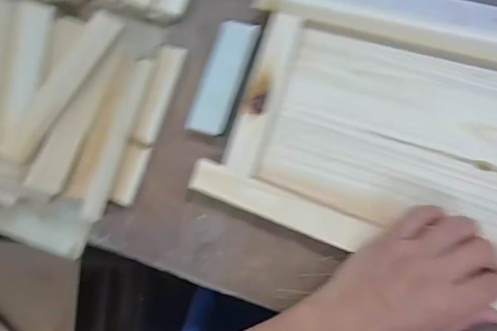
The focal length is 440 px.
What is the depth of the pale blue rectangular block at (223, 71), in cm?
41.0
